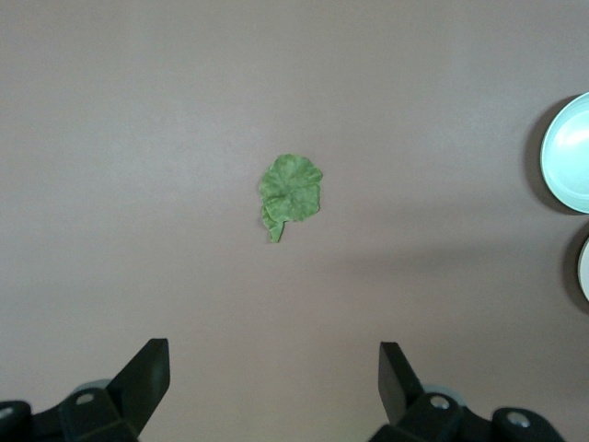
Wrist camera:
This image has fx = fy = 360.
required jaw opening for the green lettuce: 11.9 cm
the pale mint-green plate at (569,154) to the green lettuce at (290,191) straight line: 46.3 cm
